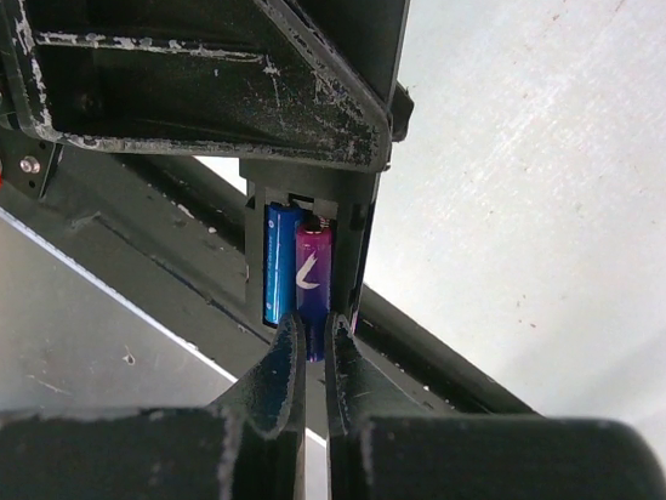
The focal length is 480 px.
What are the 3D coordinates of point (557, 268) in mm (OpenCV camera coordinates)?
(146, 12, 311)

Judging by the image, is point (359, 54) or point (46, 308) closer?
point (359, 54)

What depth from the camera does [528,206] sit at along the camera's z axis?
0.981 feet

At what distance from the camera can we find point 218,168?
0.344 m

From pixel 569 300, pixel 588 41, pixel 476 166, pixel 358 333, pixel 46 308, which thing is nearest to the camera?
pixel 588 41

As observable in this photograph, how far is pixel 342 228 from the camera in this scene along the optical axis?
0.434ft

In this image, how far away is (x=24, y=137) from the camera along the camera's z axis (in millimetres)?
358

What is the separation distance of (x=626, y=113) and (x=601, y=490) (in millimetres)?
287

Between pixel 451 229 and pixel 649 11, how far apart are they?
152mm

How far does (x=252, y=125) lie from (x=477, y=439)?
3.92 inches

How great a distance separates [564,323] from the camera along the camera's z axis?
1.074 ft

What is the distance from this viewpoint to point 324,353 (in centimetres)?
10.3

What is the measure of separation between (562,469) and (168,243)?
0.381 meters

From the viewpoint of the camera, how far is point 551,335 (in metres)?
0.334

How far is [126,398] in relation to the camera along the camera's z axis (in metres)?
0.489

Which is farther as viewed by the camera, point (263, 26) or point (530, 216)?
point (530, 216)

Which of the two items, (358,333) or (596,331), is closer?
(596,331)

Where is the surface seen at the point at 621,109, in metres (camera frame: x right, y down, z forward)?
(0.157, -0.076, 0.262)

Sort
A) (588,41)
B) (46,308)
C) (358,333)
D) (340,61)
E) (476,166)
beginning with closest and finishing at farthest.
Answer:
(340,61) → (588,41) → (476,166) → (358,333) → (46,308)

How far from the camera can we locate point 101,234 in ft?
1.293

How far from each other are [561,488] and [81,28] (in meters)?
0.128

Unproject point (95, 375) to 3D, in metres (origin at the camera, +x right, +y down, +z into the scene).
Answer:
(-0.251, 0.132, 0.487)

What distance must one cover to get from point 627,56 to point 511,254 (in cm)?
12.7
